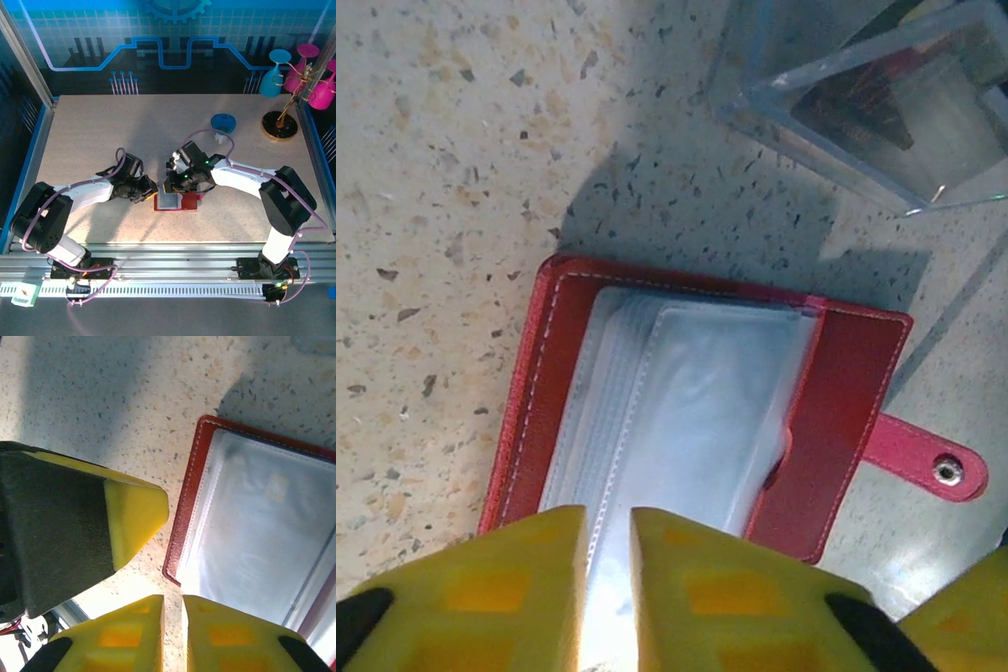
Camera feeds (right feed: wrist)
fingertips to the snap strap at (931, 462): 17.0cm
